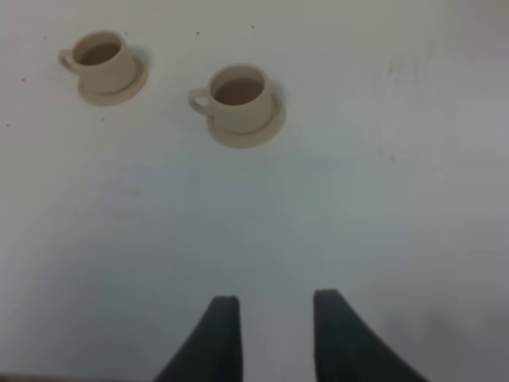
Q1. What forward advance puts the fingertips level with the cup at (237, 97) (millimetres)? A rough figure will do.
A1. about 295 millimeters

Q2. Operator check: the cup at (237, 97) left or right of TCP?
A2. left

